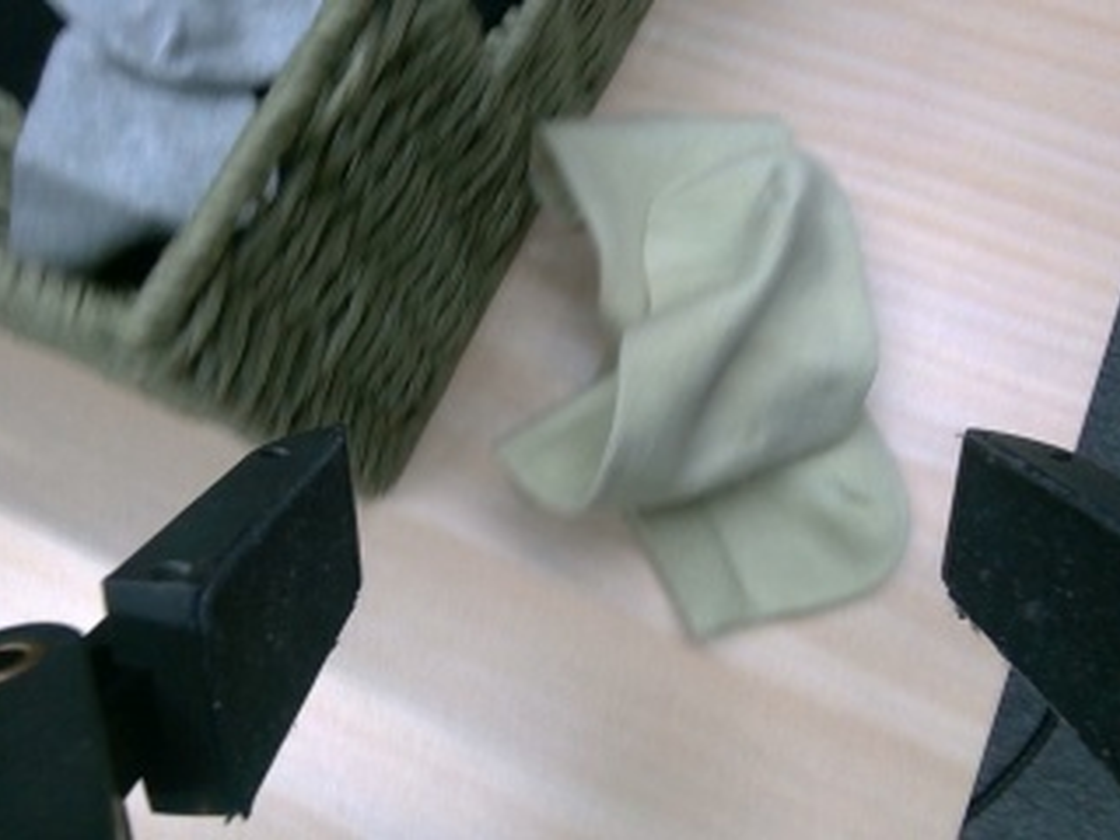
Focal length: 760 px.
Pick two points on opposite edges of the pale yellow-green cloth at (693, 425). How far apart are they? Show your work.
True size: about 14.1 cm
Edges: (638, 119), (731, 629)
Size in pixels = sqrt((731 - 638)^2 + (629 - 119)^2) = 518 px
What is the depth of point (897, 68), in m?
0.240
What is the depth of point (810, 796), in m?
0.193
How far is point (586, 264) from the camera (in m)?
0.231
